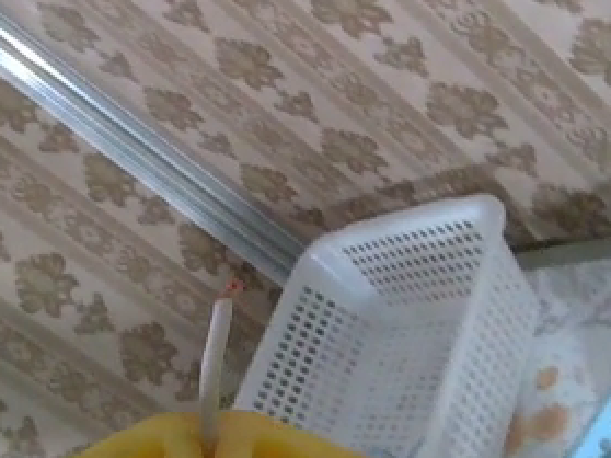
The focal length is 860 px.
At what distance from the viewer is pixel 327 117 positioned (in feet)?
2.584

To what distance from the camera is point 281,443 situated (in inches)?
3.36

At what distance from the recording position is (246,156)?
2.960ft

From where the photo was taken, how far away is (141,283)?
925 millimetres

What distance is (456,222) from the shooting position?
74.5cm

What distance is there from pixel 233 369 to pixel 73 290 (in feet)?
0.690

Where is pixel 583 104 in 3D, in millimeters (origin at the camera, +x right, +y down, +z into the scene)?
(203, -93, 652)

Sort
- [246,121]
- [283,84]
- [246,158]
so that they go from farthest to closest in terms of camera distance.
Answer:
[246,158] → [246,121] → [283,84]

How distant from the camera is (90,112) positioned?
0.893 m

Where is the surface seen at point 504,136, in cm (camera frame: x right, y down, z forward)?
(16.1, -7.7, 71.9)

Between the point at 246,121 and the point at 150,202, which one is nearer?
the point at 246,121

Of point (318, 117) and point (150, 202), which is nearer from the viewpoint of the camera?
point (318, 117)

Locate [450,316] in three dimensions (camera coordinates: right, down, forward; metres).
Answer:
(0.130, 0.078, 0.826)

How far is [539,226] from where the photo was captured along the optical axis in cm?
80.8

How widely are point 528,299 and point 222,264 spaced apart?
0.377 meters

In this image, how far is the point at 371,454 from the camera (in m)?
0.798

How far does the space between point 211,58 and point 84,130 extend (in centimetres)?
20.3

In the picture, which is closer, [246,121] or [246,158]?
[246,121]

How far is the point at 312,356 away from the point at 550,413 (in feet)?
0.811

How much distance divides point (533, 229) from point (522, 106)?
169 mm

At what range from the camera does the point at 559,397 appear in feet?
2.258

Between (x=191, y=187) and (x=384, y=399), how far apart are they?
30.9 centimetres

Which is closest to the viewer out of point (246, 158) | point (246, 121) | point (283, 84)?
point (283, 84)
